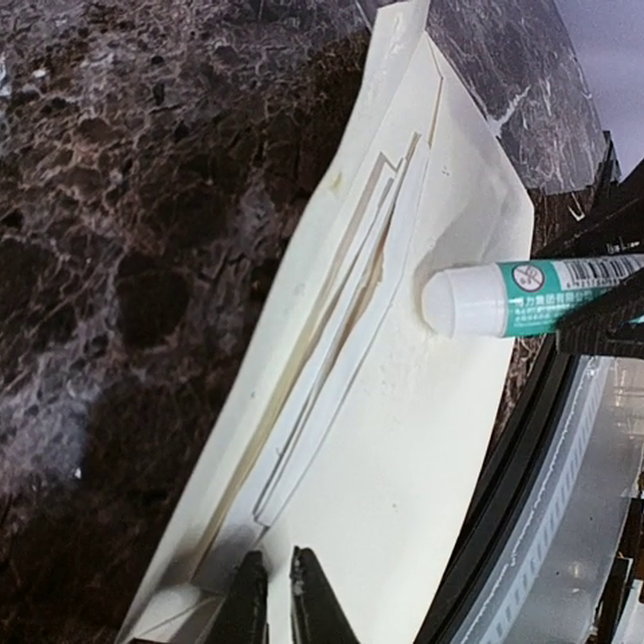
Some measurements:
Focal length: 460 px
Moving sideways at a steady speed, the white cap located at (463,301) would exit the picture quickest by heading which way, left or right? Format: JSON
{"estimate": "right"}
Should a hand pushing the white cap located at (463,301) toward the gripper rest on its left side, camera's view? Format: JSON
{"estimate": "no"}
